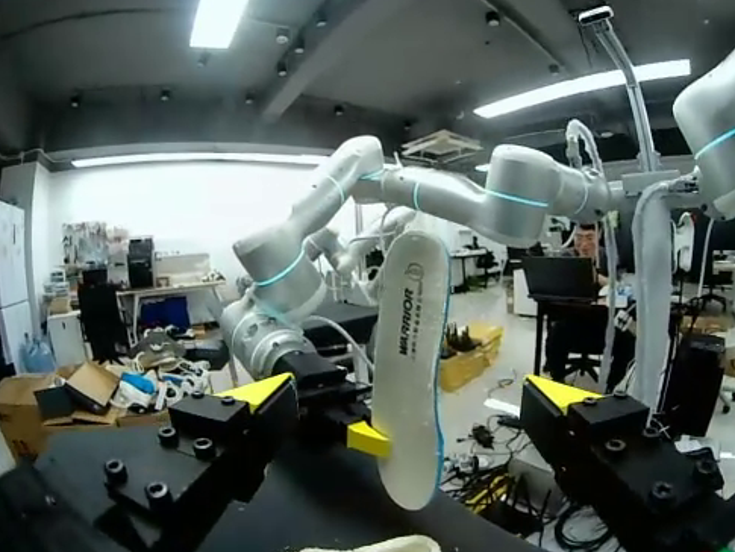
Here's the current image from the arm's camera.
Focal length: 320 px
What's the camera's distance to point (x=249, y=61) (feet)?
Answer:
9.8 ft.
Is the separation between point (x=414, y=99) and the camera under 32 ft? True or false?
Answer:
True.
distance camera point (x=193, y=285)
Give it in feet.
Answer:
12.6 ft.
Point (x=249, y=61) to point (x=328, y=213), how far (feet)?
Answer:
12.1 ft.
